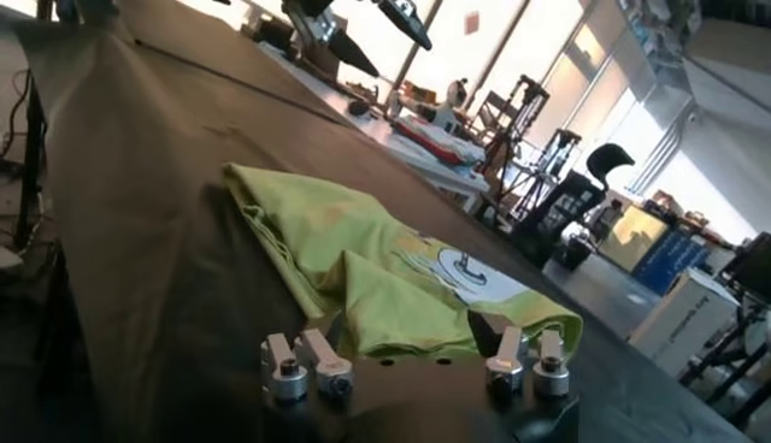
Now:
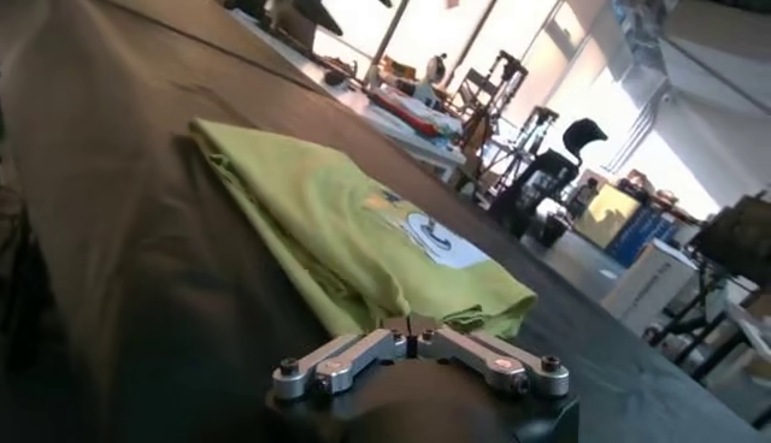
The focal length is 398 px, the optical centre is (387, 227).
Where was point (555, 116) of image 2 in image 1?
[578, 138]
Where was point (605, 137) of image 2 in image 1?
[632, 162]
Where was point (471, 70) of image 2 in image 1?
[491, 93]
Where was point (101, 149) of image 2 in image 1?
[139, 208]
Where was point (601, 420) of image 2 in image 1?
out of view
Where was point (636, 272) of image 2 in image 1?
[670, 305]
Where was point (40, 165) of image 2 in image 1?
[81, 230]
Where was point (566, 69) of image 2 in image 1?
[588, 90]
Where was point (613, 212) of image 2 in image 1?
[639, 234]
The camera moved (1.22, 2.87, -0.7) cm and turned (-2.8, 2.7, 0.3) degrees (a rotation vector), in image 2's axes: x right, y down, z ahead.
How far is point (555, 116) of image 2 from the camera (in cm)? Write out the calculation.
In image 1: (578, 138)
Lens distortion: small
With the camera's turn undone = (578, 138) rotated by (2.8, -2.7, -0.3) degrees = (557, 119)
Shift in y = 119 - 116 = 3 px, too small to triangulate
Depth by eye ~ 360.6 cm
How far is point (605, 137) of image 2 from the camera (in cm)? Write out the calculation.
In image 1: (632, 162)
Lens distortion: small
With the camera's turn undone = (632, 162) rotated by (2.8, -2.7, -0.3) degrees = (609, 143)
Shift in y = 143 - 137 = 6 px, too small to triangulate
Depth by eye ~ 193.9 cm
